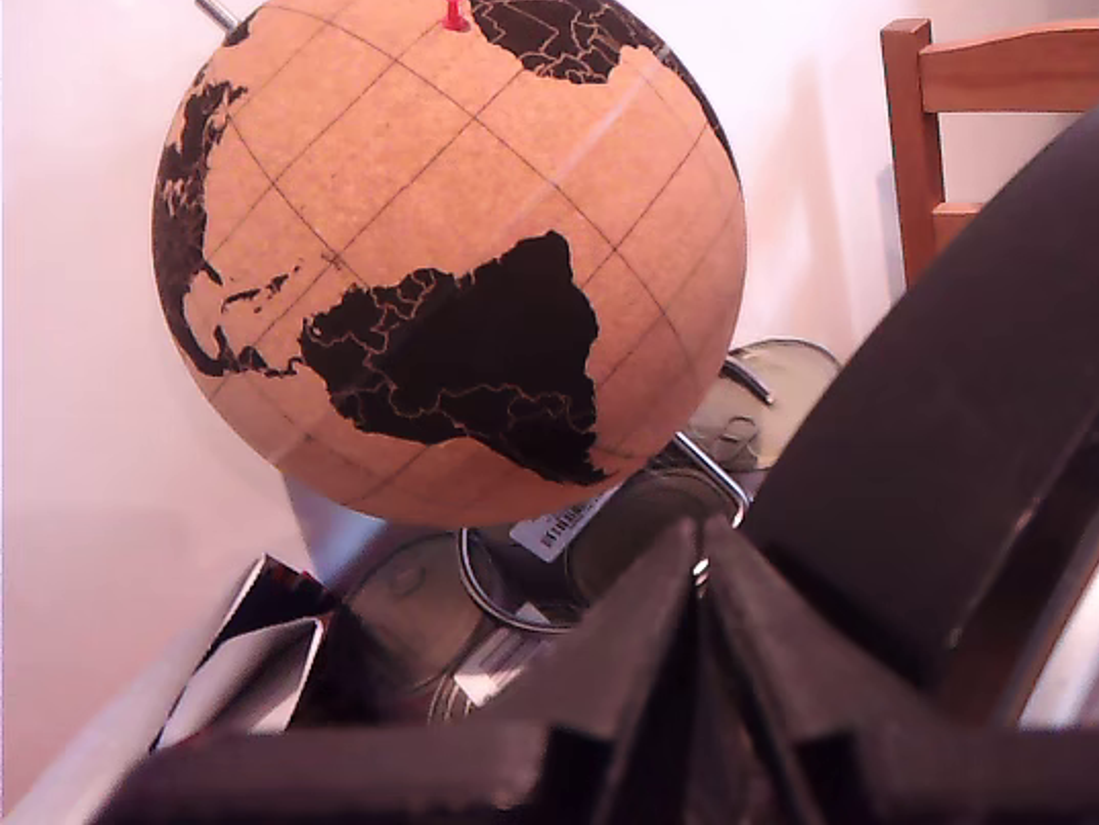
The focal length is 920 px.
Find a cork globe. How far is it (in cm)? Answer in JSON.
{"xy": [441, 232], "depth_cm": 30.2}
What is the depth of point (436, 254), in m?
0.303
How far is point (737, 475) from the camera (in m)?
0.513
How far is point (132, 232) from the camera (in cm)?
43.6
